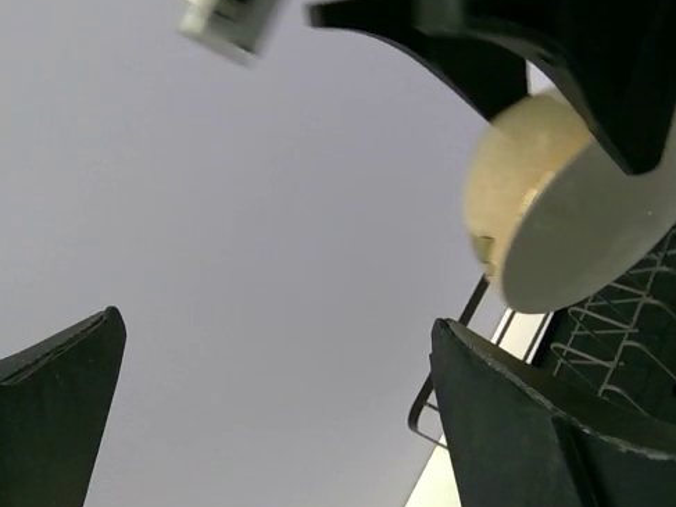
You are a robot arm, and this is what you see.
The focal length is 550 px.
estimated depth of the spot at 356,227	683mm
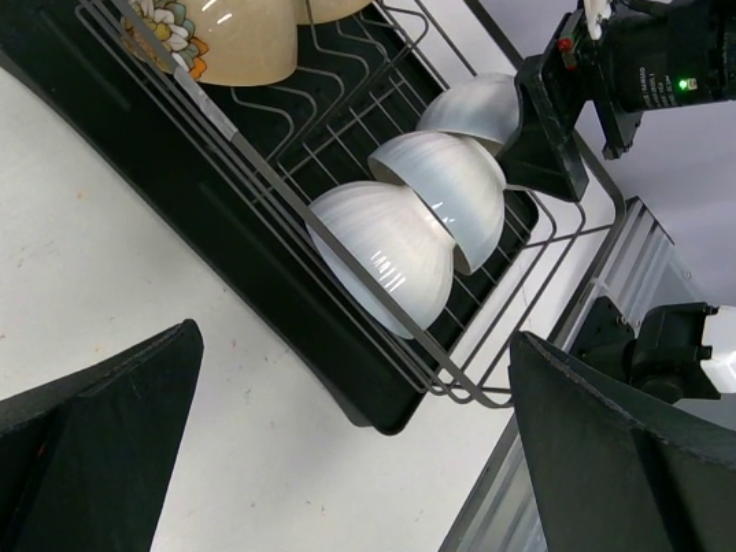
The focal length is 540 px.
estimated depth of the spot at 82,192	377mm
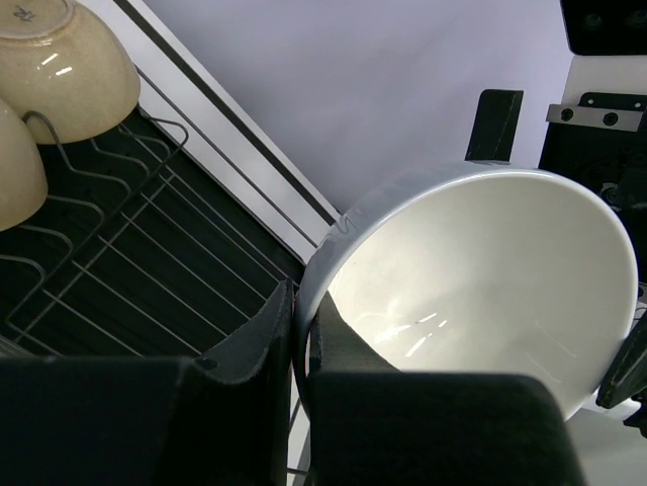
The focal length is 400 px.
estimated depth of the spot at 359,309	174mm
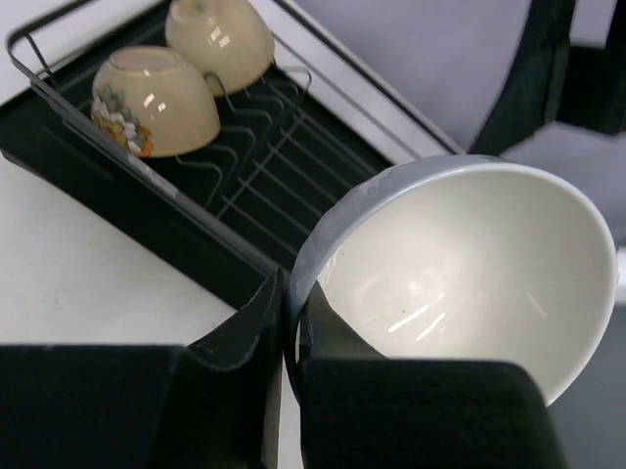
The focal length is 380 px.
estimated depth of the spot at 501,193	142mm
